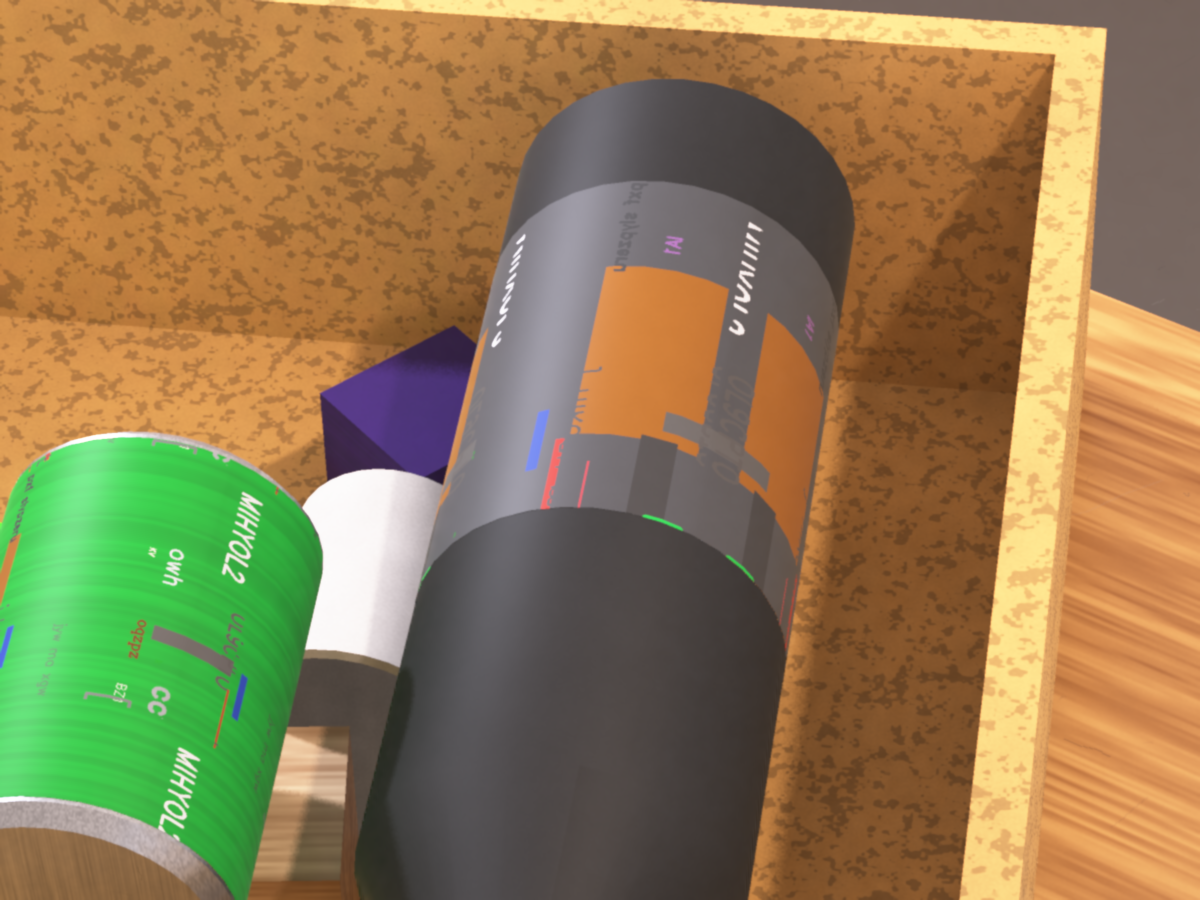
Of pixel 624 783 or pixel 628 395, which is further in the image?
pixel 628 395

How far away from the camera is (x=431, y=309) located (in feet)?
4.168

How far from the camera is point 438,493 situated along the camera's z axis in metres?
1.150

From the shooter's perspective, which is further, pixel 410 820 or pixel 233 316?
pixel 233 316

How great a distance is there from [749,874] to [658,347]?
0.136m

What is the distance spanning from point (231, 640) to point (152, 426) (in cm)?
26.1

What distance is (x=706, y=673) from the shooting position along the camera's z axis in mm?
1022

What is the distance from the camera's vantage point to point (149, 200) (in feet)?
4.129

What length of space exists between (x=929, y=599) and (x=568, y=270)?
156 millimetres

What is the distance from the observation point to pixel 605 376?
1075 mm

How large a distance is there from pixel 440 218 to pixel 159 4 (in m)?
0.098

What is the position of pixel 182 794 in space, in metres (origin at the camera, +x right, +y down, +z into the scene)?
(-0.089, 0.073, 0.977)

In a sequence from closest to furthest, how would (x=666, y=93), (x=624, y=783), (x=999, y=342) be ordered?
1. (x=624, y=783)
2. (x=666, y=93)
3. (x=999, y=342)

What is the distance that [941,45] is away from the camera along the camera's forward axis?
1186 mm

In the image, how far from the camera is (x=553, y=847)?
0.982 metres

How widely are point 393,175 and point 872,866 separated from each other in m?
0.242

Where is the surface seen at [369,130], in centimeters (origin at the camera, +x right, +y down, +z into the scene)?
(-6.2, -8.6, 123.1)

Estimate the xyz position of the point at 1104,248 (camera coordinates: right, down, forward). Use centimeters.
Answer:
(29.5, -11.8, 268.6)

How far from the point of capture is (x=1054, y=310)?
3.629 feet

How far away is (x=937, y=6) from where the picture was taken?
112.82 inches

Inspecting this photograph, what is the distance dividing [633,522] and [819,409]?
93 mm

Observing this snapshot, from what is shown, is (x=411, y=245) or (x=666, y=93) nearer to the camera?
(x=666, y=93)

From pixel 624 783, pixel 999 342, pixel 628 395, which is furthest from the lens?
pixel 999 342
